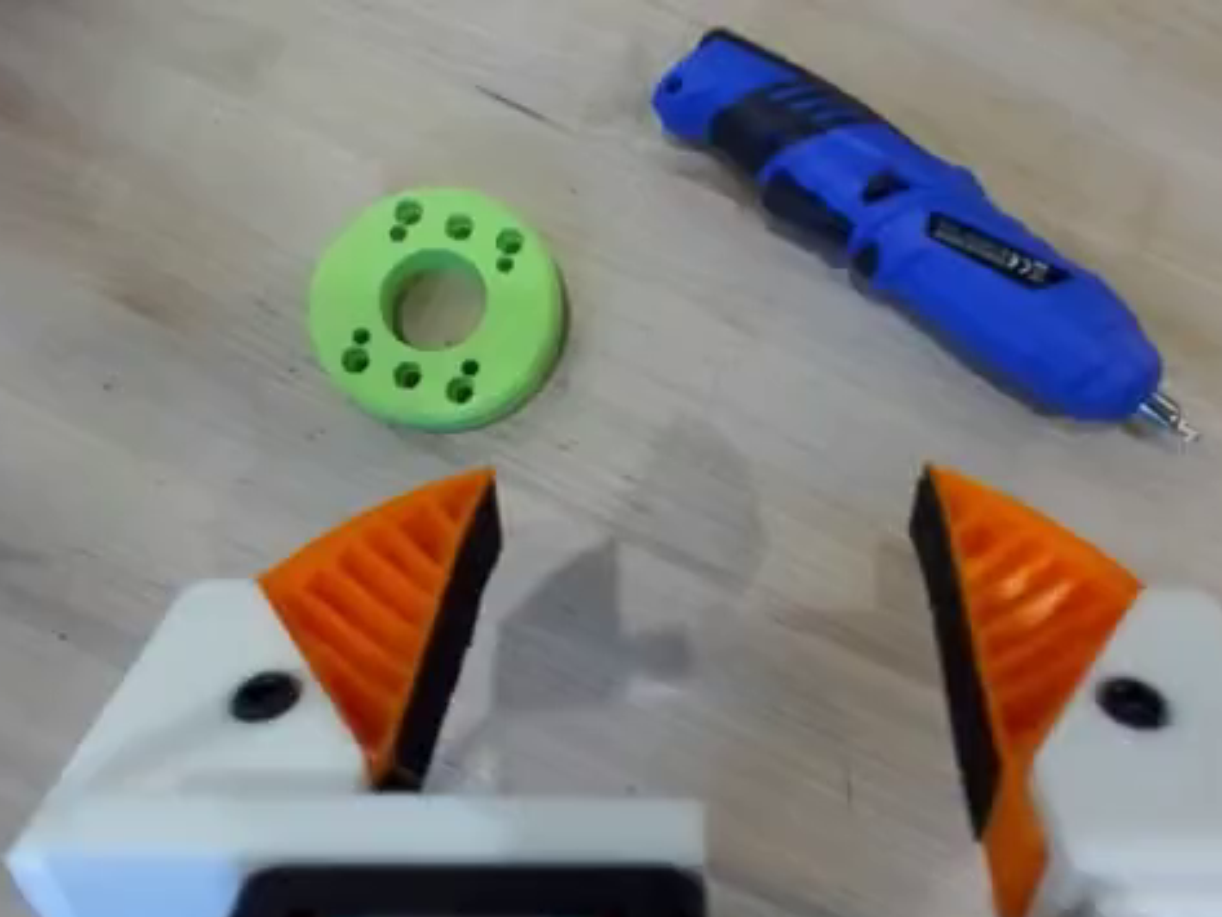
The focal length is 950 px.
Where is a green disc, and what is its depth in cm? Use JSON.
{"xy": [435, 308], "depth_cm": 35.2}
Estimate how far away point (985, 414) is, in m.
0.35
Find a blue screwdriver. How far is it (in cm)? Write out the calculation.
Pixel: (908, 218)
Edge pixels: (683, 56), (1187, 435)
Size in pixels = √((1187 − 683)² + (435 − 56)²) = 631 px
Real size ≈ 23.2 cm
Depth = focal length × real size / size in pixels = 950 × 23.2 / 631 = 34.9 cm
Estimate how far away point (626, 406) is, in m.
0.35
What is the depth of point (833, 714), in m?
0.33
